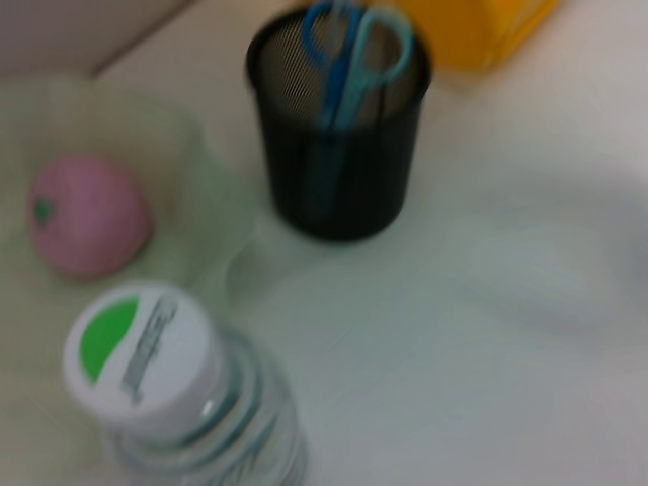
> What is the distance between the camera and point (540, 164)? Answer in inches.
Around 14.7 in.
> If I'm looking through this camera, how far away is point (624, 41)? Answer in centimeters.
It's 42.4 cm away.
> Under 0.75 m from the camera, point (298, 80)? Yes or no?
yes
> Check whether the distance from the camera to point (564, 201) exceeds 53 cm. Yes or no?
no
